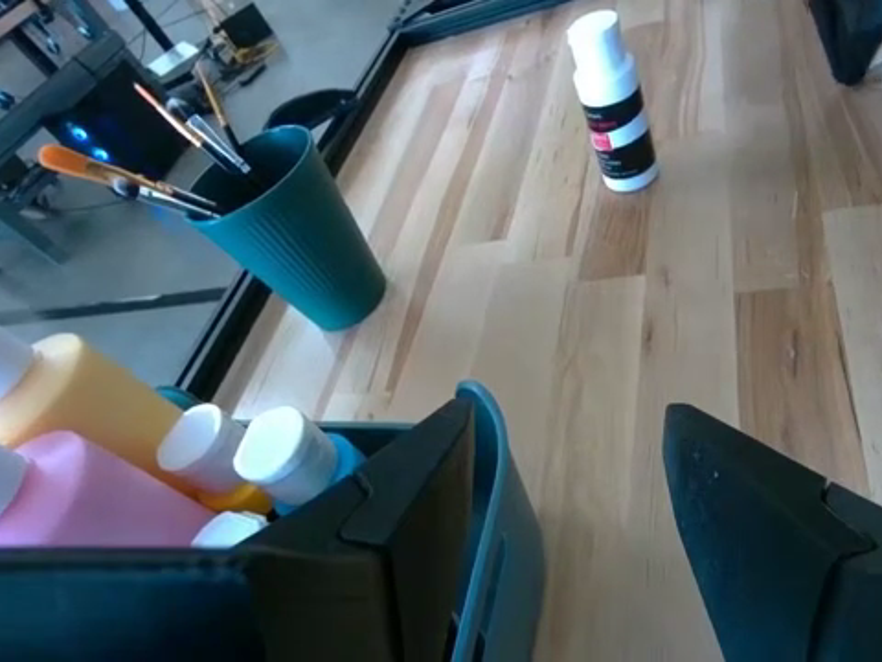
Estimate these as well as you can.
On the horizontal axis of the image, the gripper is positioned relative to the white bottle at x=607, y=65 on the left.
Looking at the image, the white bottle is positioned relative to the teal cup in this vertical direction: up.
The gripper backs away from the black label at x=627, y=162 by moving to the left.
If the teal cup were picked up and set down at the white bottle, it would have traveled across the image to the right.
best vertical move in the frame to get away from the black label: down
